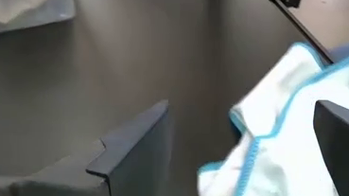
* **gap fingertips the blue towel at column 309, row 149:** 13.0 cm
